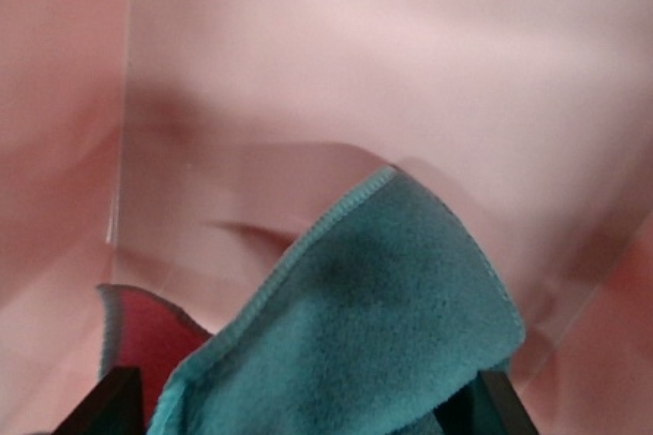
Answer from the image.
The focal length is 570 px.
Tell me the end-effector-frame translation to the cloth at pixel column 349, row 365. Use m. 0.010 m right / 0.009 m up / 0.008 m back
